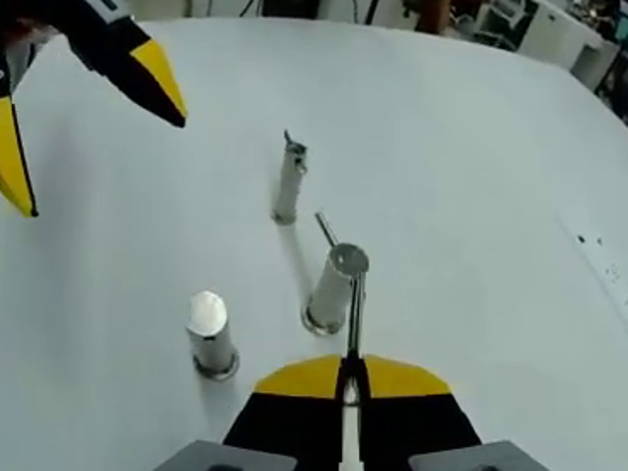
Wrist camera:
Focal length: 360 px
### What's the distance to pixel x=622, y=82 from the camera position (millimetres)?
Approximately 2510 mm.

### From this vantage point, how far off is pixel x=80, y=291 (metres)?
Approximately 0.192 m.

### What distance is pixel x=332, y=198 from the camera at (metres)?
Approximately 0.280 m.

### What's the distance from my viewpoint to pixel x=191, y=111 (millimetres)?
Approximately 315 mm.

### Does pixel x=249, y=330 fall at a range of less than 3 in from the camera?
No.

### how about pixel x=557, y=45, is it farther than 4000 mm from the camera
No.

